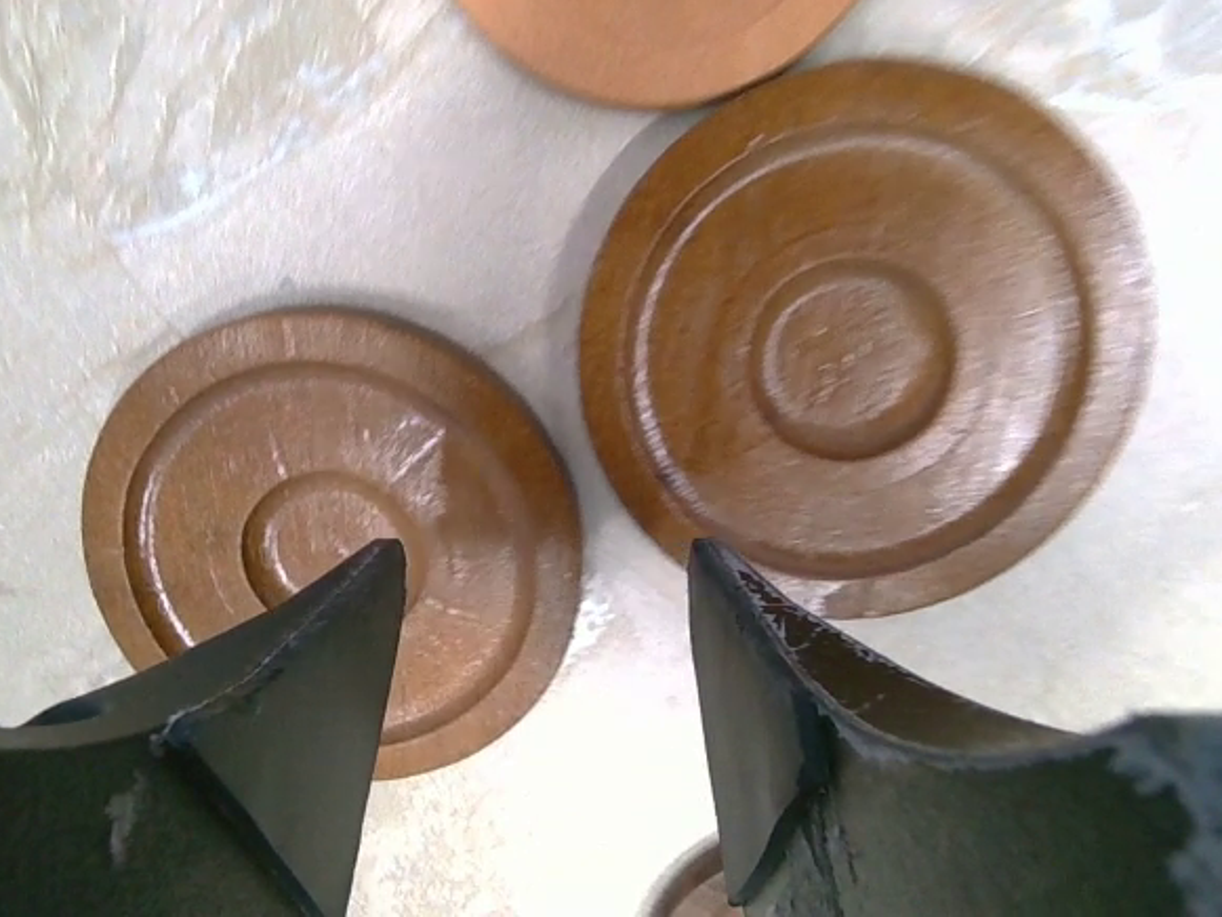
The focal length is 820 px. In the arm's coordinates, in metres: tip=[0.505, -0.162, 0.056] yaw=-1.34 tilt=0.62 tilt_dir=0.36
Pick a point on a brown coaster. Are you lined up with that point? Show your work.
Brown coaster: at (867, 322)
Where the gripper would land, going straight down: (561, 512)
Gap right in the image ≈ 0.060 m
Gap up in the image ≈ 0.040 m
Image right, in the arm's axes = (cos(yaw), sin(yaw)) = (cos(-1.34), sin(-1.34)) = (0.229, -0.973)
Image up, in the arm's axes = (-sin(yaw), cos(yaw)) = (0.973, 0.229)
Move = gap right × image right + gap up × image up = 0.060 × (0.229, -0.973) + 0.040 × (0.973, 0.229) = (0.053, -0.049) m
Target = tip + move = (0.505, -0.162) + (0.053, -0.049) = (0.558, -0.211) m
Length of the move = √(0.053² + (-0.049)²) = 0.072 m
Lined up (within 0.02 m)? 0.072 ≥ 0.02, so no
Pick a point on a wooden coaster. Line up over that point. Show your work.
Wooden coaster: at (644, 7)
Where the gripper would land, going straight down: (561, 512)
Gap right in the image ≈ 0.016 m
Gap up in the image ≈ 0.098 m
Image right, in the arm's axes = (cos(yaw), sin(yaw)) = (cos(-1.34), sin(-1.34)) = (0.229, -0.973)
Image up, in the arm's axes = (-sin(yaw), cos(yaw)) = (0.973, 0.229)
Move = gap right × image right + gap up × image up = 0.016 × (0.229, -0.973) + 0.098 × (0.973, 0.229) = (0.099, 0.007) m
Target = tip + move = (0.505, -0.162) + (0.099, 0.007) = (0.604, -0.155) m
Length of the move = √(0.099² + 0.007²) = 0.099 m
Lined up to begin with (within 0.02 m)? 0.099 ≥ 0.02, so no
